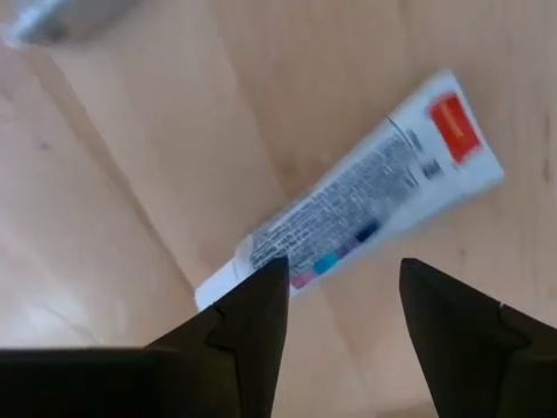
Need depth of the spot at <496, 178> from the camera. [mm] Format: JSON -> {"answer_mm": 116}
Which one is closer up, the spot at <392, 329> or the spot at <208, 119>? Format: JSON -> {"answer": "spot at <208, 119>"}
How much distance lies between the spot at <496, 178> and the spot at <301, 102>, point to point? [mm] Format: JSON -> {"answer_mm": 67}
